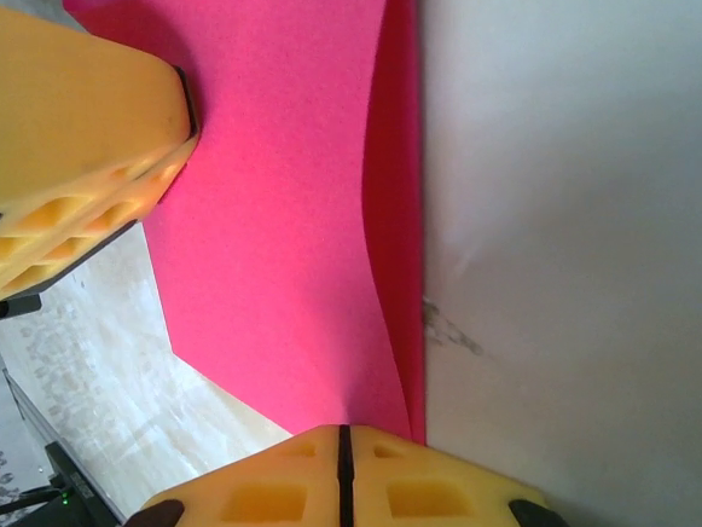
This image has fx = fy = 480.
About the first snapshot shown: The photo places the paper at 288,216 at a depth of 3.3 in.
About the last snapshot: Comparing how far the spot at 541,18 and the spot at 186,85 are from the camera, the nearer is the spot at 541,18.
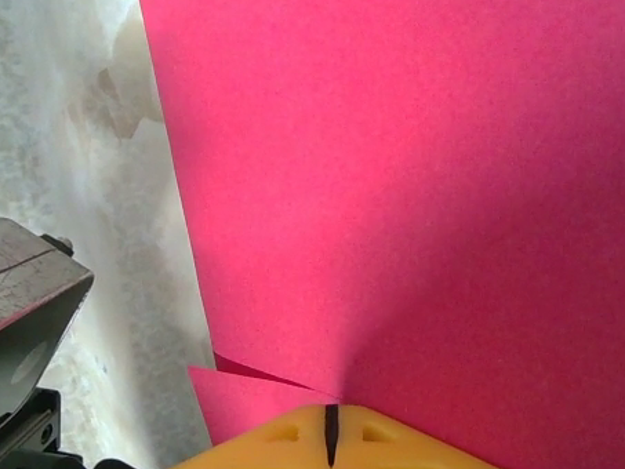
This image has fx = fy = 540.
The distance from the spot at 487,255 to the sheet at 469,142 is 0.6 in.
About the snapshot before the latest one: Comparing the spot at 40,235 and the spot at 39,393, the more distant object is the spot at 39,393.
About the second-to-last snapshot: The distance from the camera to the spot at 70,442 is 15.2 in.
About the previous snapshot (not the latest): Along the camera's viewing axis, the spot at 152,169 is 3.7 in out.
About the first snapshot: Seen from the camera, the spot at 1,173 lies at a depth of 2.6 in.
